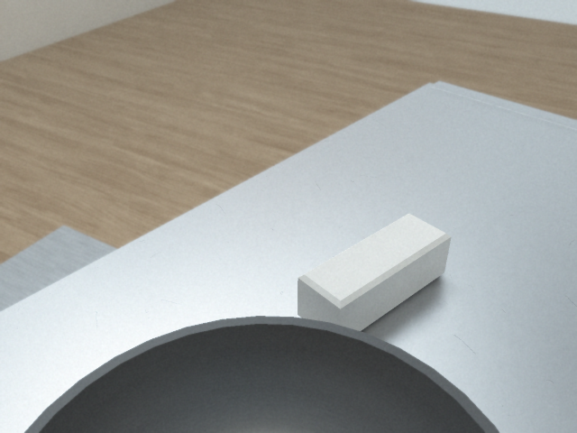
- range to pixel (410, 82): 320.8 centimeters.
- the block near (374, 274) depth estimate: 18.3 centimeters.
- pixel (435, 234) camera range: 20.0 centimeters.
- pixel (270, 1) camera distance: 460.0 centimeters.
- estimated depth of pixel (359, 216): 24.2 centimeters.
- Euclidean the block near (374, 274)–pixel (348, 357): 3.8 centimeters.
- nearer to lens (pixel (135, 308) / pixel (245, 208)): Pixel (135, 308).
